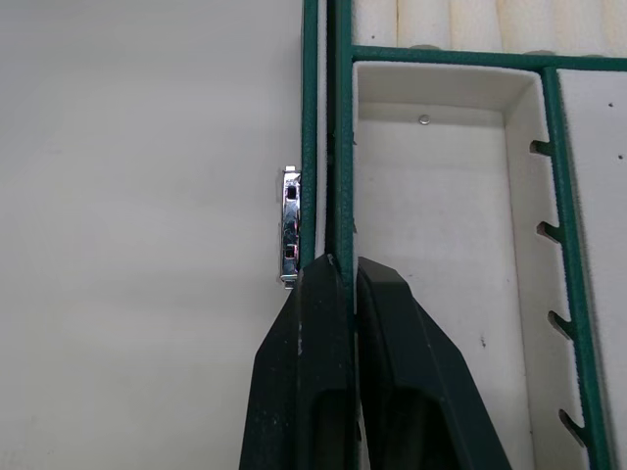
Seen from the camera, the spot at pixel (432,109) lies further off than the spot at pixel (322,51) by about 2cm.
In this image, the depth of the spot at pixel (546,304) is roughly 11cm.
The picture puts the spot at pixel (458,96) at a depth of 12cm.
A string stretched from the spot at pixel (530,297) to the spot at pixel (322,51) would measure 9cm.
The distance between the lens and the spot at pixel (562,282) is 10cm.
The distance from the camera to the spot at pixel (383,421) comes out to 6cm.
